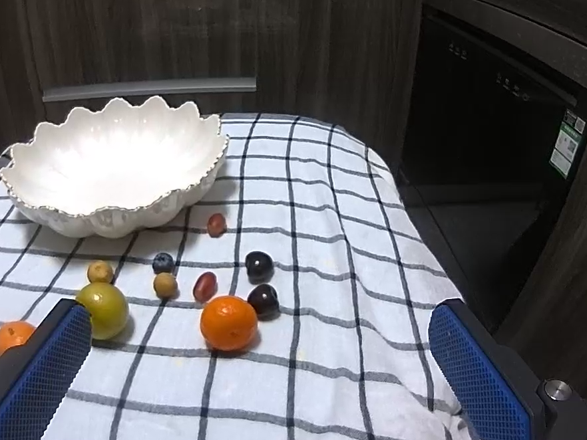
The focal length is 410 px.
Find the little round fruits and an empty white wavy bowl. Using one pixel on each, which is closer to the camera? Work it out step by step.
Little round fruits: at (229, 323), depth: about 29.4 cm
Empty white wavy bowl: at (116, 163), depth: about 55.5 cm
Compare the depths: 29.4 < 55.5
Closer: little round fruits
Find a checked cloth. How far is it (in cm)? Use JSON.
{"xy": [322, 419], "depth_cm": 25.1}
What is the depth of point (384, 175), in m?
0.524
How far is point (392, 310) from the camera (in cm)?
33.0
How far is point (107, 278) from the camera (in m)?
0.361
